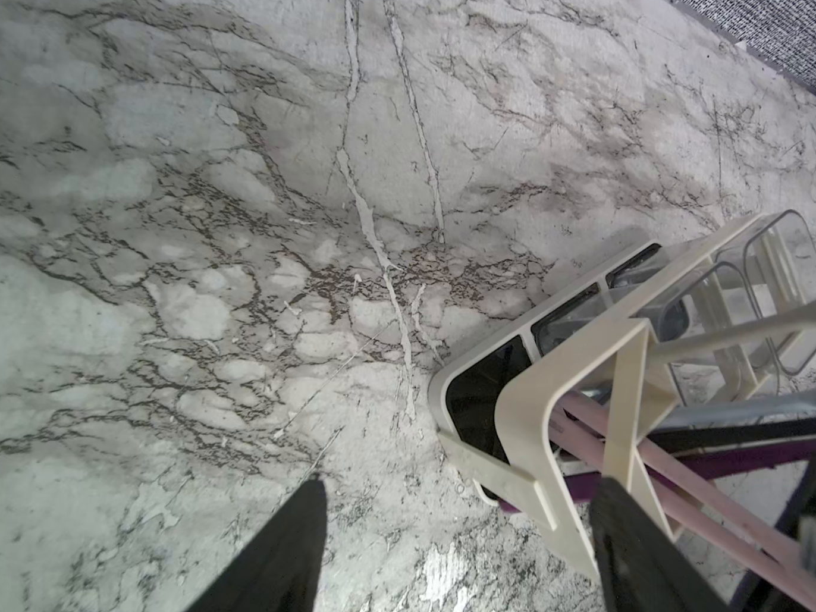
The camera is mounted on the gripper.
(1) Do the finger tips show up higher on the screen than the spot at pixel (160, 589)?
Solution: Yes.
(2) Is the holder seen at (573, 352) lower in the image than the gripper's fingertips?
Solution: No.
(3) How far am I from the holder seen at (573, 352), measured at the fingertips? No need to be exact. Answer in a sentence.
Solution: The Euclidean distance from the gripper fingertips to the holder seen at (573, 352) is 0.09 metres.
